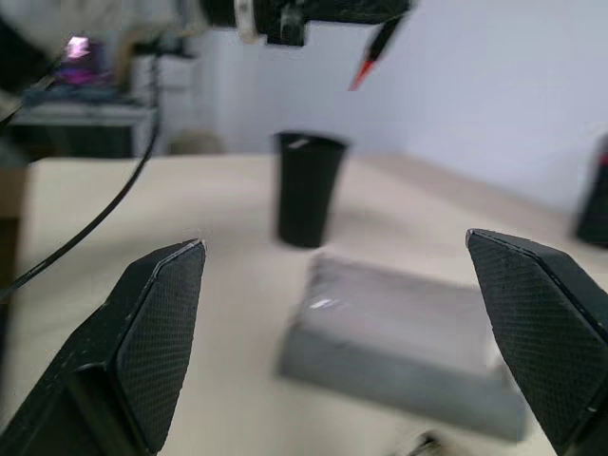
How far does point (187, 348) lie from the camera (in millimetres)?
85

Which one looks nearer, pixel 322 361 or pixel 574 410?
pixel 574 410

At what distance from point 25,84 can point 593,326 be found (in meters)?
0.303

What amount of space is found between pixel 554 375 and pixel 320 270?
0.802 ft

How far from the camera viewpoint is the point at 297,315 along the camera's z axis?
29.8 centimetres

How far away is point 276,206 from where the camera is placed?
0.403m

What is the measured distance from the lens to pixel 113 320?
6.1cm

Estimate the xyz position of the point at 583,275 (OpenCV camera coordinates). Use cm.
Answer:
(5.2, 0.9, 6.8)

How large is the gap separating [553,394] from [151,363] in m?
0.072

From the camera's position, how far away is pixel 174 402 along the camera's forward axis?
7.5cm

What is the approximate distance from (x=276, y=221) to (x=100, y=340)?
35.3 centimetres

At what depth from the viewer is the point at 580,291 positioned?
0.211ft

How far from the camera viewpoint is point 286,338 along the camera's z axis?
233 mm

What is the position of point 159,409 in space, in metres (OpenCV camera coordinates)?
(-0.026, 0.034, 0.068)

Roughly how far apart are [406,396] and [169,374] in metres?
0.186

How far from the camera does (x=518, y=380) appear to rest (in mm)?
78

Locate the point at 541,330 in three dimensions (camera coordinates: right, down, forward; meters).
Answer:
(0.045, 0.020, 0.070)

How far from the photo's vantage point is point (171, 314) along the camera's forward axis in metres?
0.075

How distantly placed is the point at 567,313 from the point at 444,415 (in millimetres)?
185

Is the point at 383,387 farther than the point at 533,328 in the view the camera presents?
Yes
